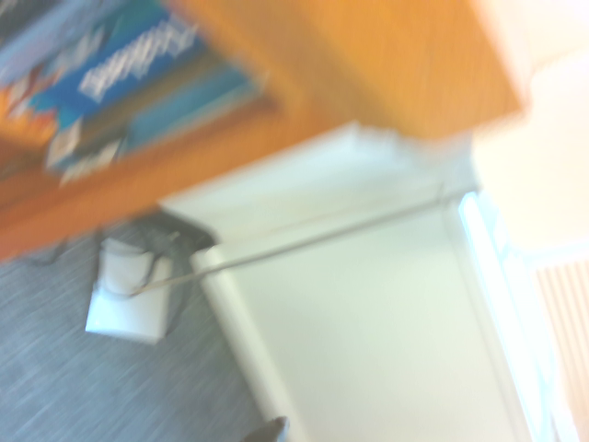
Along the camera's viewing axis, the spot at pixel (236, 71) is 14.5 in out.
The estimated depth of the spot at pixel (139, 202) from the camera is 18.3 in.
Of the spot at pixel (159, 200) and the spot at pixel (265, 103), the camera is closer to the spot at pixel (265, 103).
The distance from the spot at pixel (229, 83) to the spot at pixel (265, 103) is 1.1 in.
The estimated depth of the spot at pixel (229, 83) from the camera is 14.8 in.
The spot at pixel (187, 106) is at a depth of 15.7 in.
Relative to the camera, the spot at pixel (63, 108) sits at a depth of 17.4 in.
